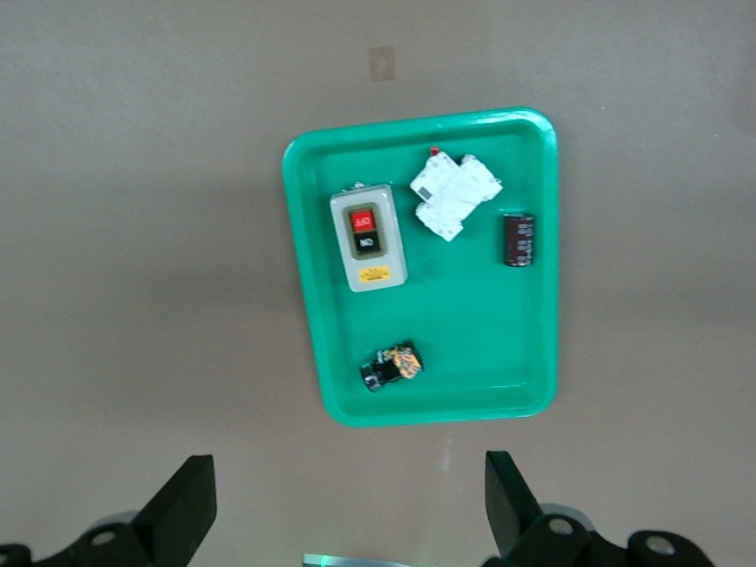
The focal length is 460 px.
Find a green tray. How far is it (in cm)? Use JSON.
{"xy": [478, 315], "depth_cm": 50.7}
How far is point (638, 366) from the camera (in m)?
0.515
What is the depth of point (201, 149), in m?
0.469
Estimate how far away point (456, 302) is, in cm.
50.4
